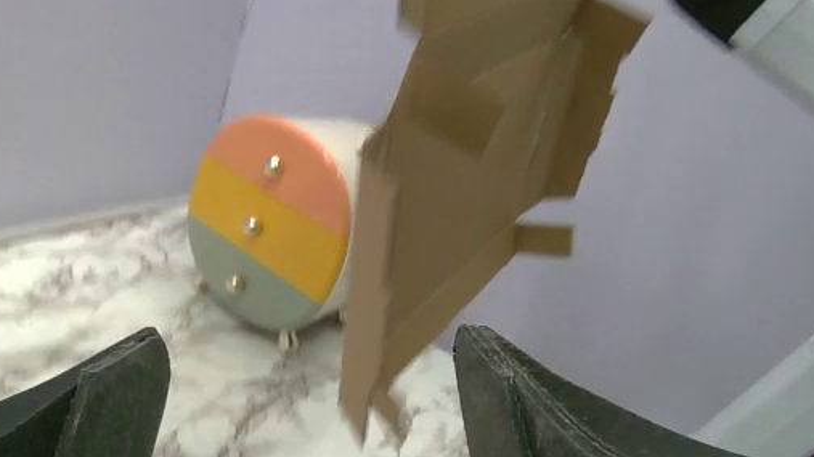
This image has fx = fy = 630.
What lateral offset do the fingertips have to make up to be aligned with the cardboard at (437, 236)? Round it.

Approximately 0.06 m to the right.

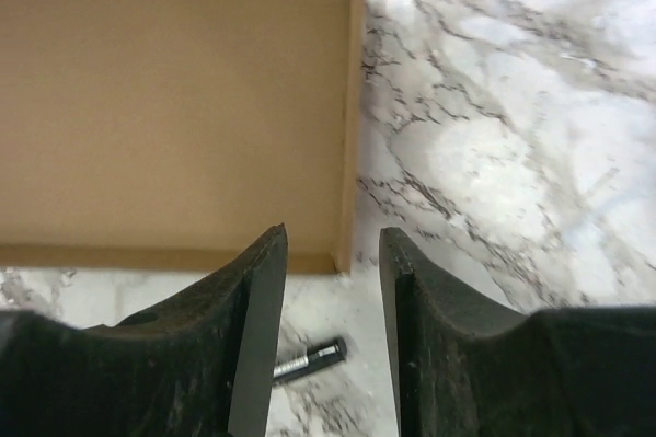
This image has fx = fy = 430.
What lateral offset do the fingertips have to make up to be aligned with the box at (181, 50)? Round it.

Approximately 0.07 m to the left.

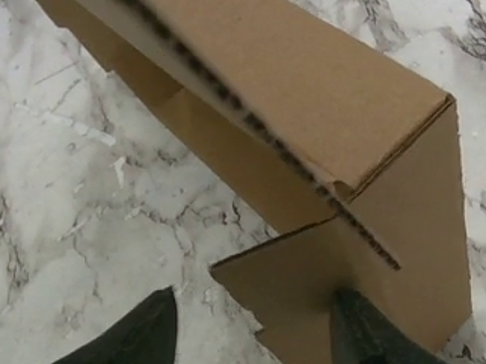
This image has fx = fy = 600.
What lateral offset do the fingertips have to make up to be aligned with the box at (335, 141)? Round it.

Approximately 0.02 m to the right.

